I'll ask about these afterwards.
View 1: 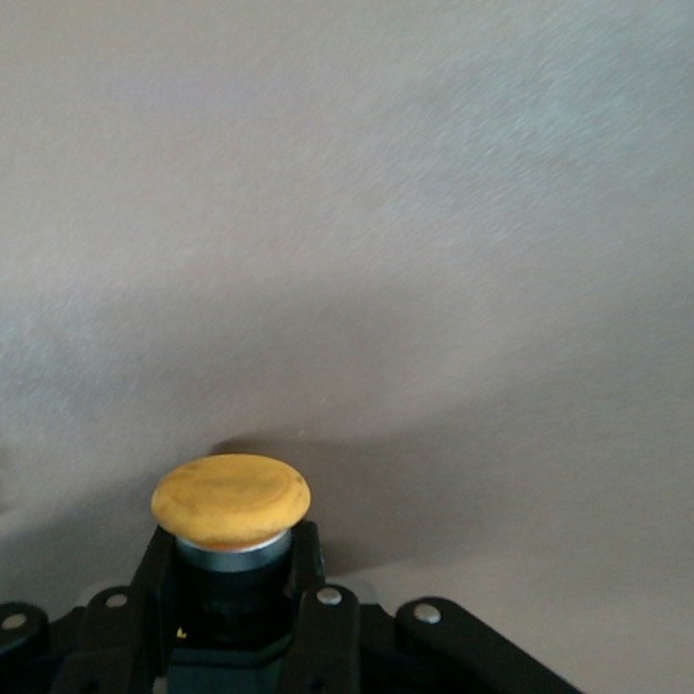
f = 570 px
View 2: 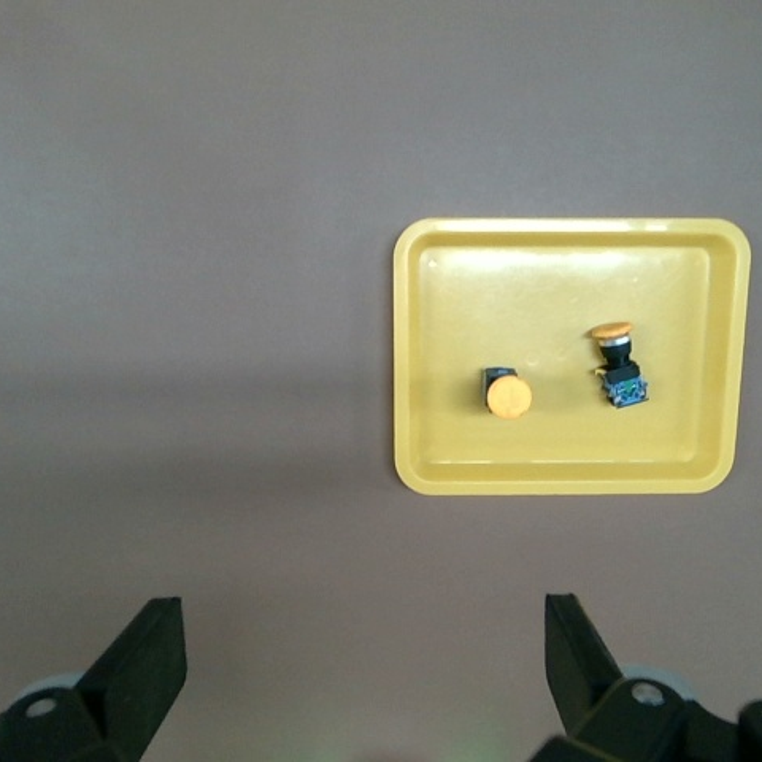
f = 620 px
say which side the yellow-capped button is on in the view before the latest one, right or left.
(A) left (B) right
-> A
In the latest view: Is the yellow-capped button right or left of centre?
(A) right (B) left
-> A
